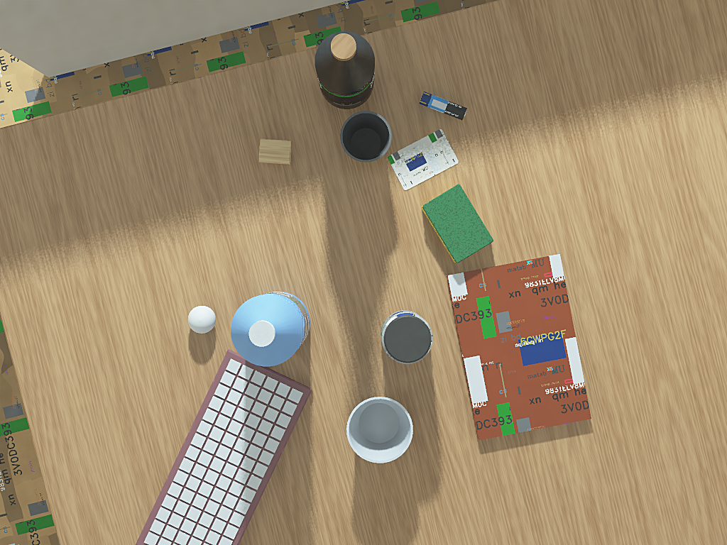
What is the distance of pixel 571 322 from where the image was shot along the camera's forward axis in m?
1.837

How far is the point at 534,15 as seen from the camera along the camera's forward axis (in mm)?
1849

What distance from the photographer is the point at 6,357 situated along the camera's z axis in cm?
267.2

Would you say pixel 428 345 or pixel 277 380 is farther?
pixel 277 380

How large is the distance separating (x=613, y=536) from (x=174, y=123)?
0.845 metres

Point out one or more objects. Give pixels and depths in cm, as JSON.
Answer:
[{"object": "ball", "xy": [201, 319], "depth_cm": 181.2}, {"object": "battery", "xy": [443, 106], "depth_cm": 183.1}]

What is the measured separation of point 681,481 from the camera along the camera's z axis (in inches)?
72.87

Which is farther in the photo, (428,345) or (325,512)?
(325,512)

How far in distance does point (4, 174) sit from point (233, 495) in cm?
55.1

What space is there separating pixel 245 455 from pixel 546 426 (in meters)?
0.420

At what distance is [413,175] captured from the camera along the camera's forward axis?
1849mm

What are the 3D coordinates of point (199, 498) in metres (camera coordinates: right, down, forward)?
(-0.227, 0.314, 1.834)

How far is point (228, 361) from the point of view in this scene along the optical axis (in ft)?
6.025

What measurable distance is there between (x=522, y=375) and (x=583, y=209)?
0.814 feet

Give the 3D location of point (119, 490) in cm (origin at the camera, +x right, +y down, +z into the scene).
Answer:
(-34.2, 30.6, 185.1)

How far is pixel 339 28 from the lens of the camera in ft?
8.758

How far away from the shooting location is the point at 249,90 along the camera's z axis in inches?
72.80
